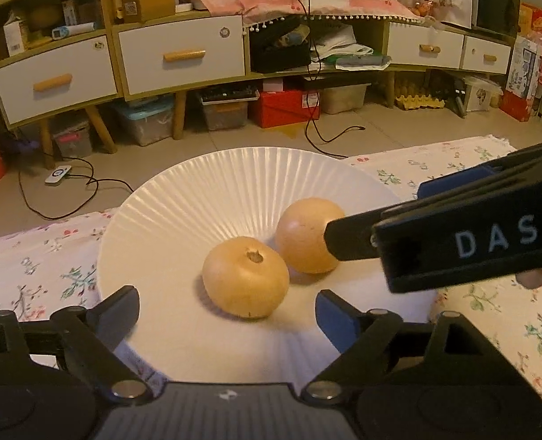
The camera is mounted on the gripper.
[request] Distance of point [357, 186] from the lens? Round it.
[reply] From the lens, point [357, 186] is about 25 cm away.
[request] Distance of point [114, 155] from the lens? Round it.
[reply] From the lens, point [114, 155] is about 97 cm away.
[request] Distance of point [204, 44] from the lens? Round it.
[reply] From the lens, point [204, 44] is about 84 cm away.
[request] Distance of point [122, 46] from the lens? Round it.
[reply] From the lens, point [122, 46] is about 76 cm away.
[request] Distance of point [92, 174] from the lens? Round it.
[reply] From the lens, point [92, 174] is about 88 cm away.
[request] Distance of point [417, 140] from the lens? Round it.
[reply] From the lens, point [417, 140] is about 108 cm away.
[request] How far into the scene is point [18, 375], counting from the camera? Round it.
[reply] The distance between the camera and point [18, 375] comes out to 5 cm.
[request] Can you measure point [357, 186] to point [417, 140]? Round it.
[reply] A straight line from point [357, 186] to point [417, 140] would be 98 cm long.
